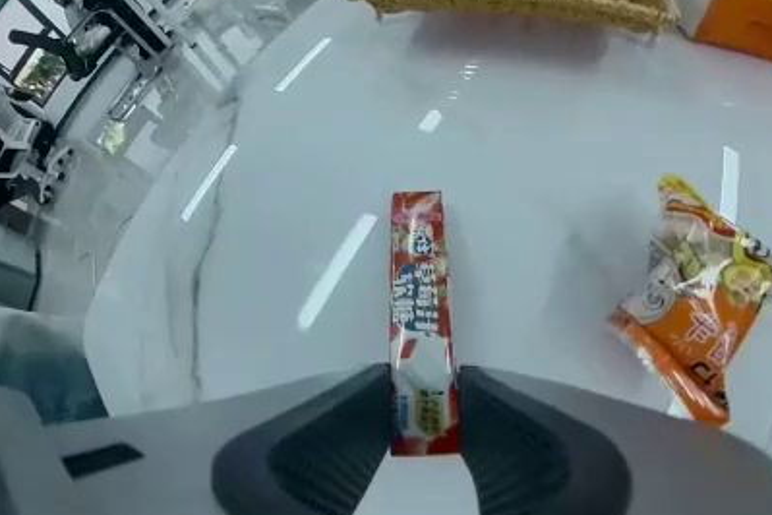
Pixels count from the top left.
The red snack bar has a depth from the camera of 116mm.
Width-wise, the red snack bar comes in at 24mm.
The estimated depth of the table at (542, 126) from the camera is 167mm.
